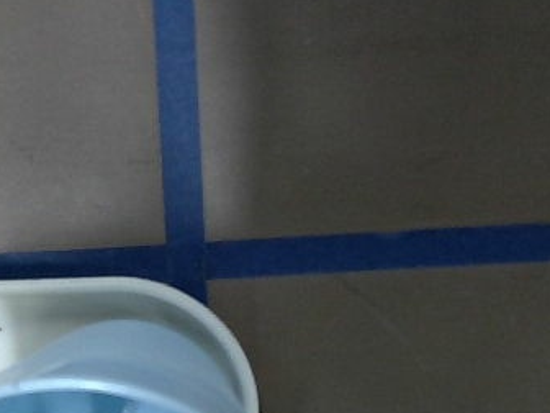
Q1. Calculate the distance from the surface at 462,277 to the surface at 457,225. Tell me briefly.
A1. Best guess: 1.4 cm.

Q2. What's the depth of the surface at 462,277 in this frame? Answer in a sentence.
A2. That's 20.1 cm.

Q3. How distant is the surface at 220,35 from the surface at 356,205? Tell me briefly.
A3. roughly 5.4 cm

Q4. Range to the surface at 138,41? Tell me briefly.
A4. 18.8 cm, roughly.

